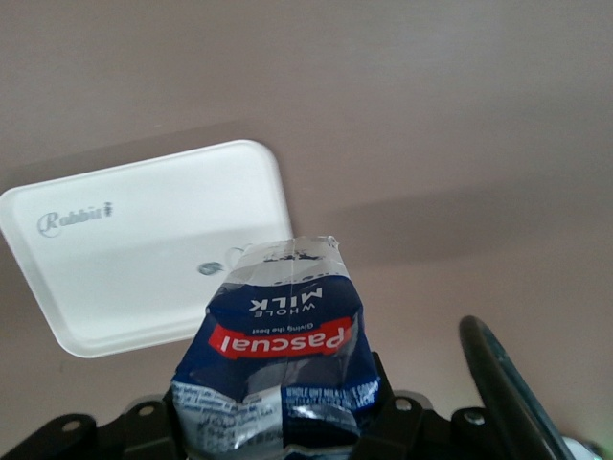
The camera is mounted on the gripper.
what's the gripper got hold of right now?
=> it's holding a blue and white packet of pascual whole milk.
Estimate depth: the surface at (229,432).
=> 11.2 cm
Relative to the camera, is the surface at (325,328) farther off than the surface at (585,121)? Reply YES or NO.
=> NO
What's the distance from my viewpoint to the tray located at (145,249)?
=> 42.2 cm
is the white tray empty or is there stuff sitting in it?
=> the part of the tray in view looks empty.
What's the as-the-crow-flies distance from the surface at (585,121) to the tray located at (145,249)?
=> 52.2 cm
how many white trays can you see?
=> there is one white tray.
